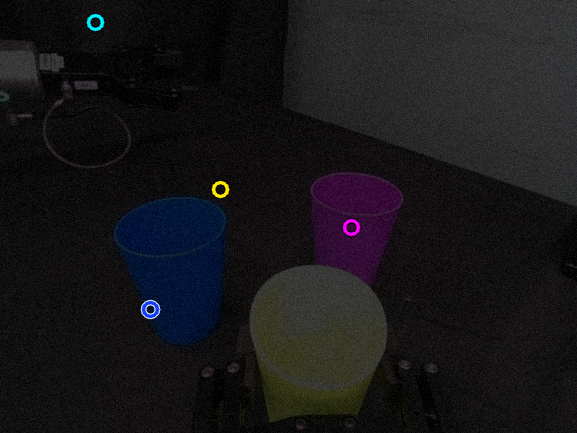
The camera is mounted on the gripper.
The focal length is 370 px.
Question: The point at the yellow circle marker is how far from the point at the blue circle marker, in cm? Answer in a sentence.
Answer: The distance of the point at the blue circle marker from the point at the yellow circle marker is about 21.9 cm.

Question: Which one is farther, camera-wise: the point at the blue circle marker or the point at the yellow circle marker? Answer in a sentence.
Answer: Comparing how far the point at the blue circle marker and the point at the yellow circle marker are from the camera, the farther is the point at the yellow circle marker.

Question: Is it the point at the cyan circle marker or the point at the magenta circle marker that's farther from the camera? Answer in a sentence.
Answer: Of the point at the cyan circle marker and the point at the magenta circle marker, the more remote from the camera is the point at the cyan circle marker.

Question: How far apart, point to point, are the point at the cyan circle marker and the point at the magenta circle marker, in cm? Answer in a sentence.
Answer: The direct distance between the point at the cyan circle marker and the point at the magenta circle marker works out to 76.0 cm.

